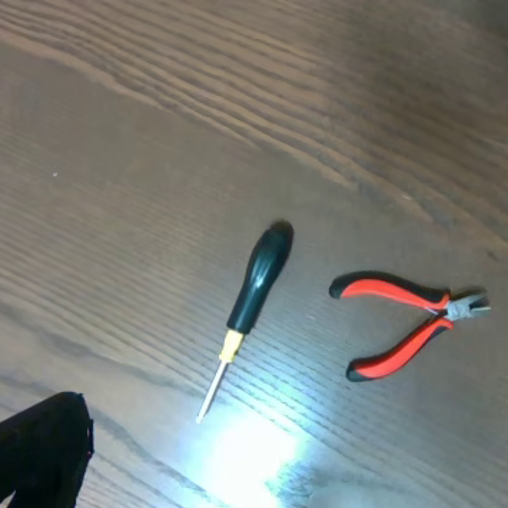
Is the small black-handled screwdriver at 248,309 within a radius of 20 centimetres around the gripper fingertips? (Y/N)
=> N
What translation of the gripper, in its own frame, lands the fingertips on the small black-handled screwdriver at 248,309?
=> left 5.0 centimetres / down 10.5 centimetres / forward 20.8 centimetres
